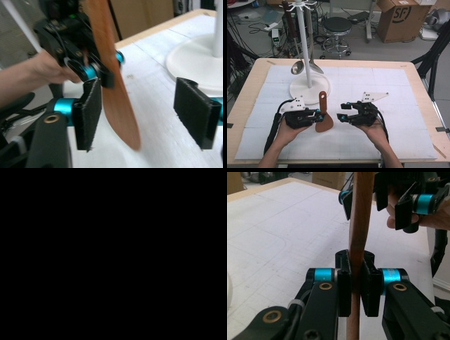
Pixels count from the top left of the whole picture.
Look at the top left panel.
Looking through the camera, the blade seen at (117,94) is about 6.3in away.
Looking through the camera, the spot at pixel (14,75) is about 11.5in away.
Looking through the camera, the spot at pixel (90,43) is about 7.9in away.
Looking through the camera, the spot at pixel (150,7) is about 71.6in away.
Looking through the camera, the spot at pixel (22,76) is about 11.3in away.
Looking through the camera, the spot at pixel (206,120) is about 2.6in away.
